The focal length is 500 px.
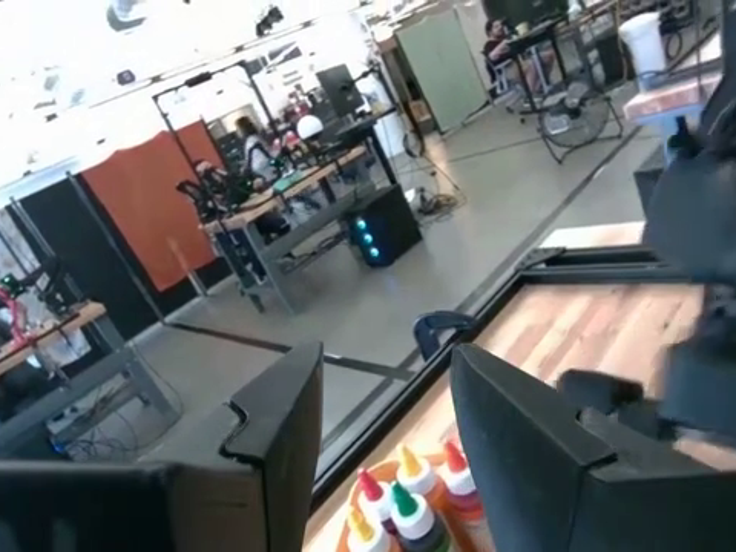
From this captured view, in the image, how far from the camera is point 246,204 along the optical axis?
3.592m

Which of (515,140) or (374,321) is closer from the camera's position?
(374,321)

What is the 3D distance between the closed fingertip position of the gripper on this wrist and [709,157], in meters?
0.218

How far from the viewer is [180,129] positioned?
4.112 metres

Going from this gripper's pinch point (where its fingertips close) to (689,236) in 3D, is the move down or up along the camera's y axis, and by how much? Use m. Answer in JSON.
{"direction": "up", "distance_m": 0.038}

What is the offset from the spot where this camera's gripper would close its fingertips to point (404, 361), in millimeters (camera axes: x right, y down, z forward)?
(171, 407, 2388)

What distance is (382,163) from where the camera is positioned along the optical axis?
13.669 ft

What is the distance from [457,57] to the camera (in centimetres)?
538.1

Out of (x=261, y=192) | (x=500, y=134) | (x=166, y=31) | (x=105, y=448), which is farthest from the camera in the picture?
(x=500, y=134)

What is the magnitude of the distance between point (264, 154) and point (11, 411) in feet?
7.767

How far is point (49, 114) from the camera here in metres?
4.137

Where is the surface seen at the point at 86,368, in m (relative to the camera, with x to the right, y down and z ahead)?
(-1.763, 0.580, 3.024)

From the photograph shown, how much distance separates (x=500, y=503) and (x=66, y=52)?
5266 millimetres

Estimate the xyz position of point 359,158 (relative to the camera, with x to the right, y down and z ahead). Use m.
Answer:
(-0.076, -0.974, 4.139)

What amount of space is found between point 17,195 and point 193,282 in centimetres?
154.4

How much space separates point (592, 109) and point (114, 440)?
16.187ft

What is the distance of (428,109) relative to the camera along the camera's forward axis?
17.789 feet

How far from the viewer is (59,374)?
2.943m

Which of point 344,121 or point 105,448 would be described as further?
point 344,121

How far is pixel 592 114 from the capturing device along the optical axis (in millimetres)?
4765

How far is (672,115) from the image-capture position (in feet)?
4.896

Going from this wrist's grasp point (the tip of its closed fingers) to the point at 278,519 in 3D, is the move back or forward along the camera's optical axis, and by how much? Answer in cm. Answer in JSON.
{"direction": "back", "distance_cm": 4.7}

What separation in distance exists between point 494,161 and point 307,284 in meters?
2.286

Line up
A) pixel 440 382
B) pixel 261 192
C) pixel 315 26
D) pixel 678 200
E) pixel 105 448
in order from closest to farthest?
1. pixel 678 200
2. pixel 440 382
3. pixel 105 448
4. pixel 261 192
5. pixel 315 26

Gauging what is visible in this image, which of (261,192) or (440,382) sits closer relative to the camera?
(440,382)

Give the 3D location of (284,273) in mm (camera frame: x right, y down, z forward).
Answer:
(-714, -19, 4202)

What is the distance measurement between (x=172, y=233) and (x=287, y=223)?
47.72 inches
